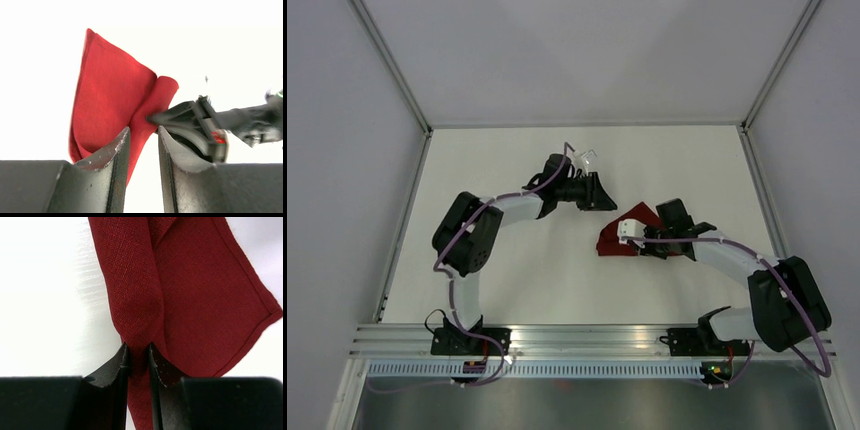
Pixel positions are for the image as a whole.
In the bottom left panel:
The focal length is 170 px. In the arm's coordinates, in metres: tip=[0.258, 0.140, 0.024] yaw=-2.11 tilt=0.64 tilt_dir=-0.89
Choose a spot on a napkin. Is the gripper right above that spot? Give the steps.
Napkin: pixel (199, 305)
Going straight down, the gripper lands at: (138, 348)
Error right in the image: about 0.065 m
Error up in the image: about 0.032 m
Image right, in the arm's axes = (cos(yaw), sin(yaw)) = (cos(-2.11), sin(-2.11)) = (-0.513, -0.858)
Image up, in the arm's axes = (-sin(yaw), cos(yaw)) = (0.858, -0.513)
Move = error right * image right + error up * image up = 0.065 * (-0.513, -0.858) + 0.032 * (0.858, -0.513) = (-0.006, -0.072) m
New position = tip + move = (0.258, 0.140) + (-0.006, -0.072) = (0.252, 0.068) m
Distance to move = sqrt((-0.006)^2 + (-0.072)^2) = 0.072 m
Lined up (within 0.02 m)? 0.072 >= 0.02, so no
